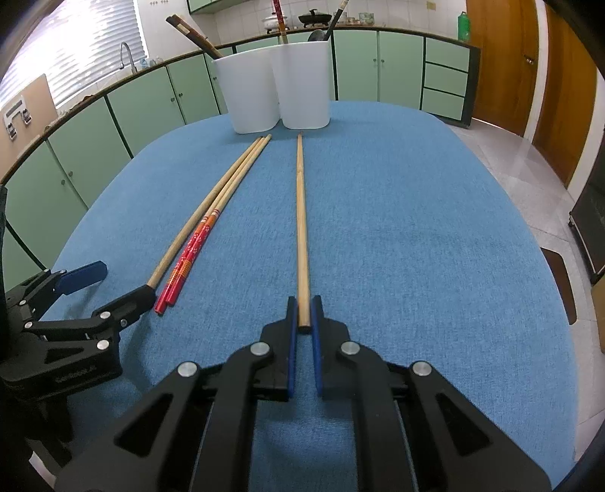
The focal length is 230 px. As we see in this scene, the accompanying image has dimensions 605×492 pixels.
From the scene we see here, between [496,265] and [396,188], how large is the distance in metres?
0.107

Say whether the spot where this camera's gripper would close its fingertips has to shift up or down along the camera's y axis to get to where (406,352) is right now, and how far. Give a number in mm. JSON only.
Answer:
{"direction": "down", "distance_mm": 18}

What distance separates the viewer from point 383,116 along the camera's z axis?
30.3 cm

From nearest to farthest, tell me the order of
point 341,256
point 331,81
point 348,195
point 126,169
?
1. point 341,256
2. point 348,195
3. point 126,169
4. point 331,81

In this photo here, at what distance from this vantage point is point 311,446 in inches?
3.11

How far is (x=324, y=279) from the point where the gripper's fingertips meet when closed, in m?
0.022

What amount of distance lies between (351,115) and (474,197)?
22.2 centimetres

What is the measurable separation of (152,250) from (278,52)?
253 mm

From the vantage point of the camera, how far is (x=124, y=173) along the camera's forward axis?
12.27 inches

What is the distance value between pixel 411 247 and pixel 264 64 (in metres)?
0.266

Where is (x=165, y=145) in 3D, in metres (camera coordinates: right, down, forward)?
(-0.258, -0.191, 0.347)

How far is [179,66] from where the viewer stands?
108.5 cm

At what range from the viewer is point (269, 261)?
0.152 meters

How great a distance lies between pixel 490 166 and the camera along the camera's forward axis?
1.066 meters

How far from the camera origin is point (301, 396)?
96 mm

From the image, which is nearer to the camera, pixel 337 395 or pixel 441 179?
pixel 337 395

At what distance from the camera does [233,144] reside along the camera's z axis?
28.4 centimetres

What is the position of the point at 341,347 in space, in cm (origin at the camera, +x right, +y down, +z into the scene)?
(1.3, 3.5, 7.4)

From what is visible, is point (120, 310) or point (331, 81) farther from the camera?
point (331, 81)

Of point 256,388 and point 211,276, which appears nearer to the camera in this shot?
point 256,388

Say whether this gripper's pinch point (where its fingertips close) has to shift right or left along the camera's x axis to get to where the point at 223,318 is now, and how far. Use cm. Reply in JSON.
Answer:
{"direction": "left", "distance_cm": 4.9}

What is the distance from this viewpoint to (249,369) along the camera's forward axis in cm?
6.4

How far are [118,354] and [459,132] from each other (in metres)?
2.116

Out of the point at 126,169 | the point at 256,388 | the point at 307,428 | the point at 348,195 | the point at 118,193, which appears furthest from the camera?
the point at 126,169

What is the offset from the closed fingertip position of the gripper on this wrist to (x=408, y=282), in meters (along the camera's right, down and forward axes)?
(0.063, -0.016, 0.000)

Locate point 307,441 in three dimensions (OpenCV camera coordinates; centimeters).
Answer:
(0.2, 9.1, 8.1)

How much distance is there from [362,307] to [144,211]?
0.796 feet
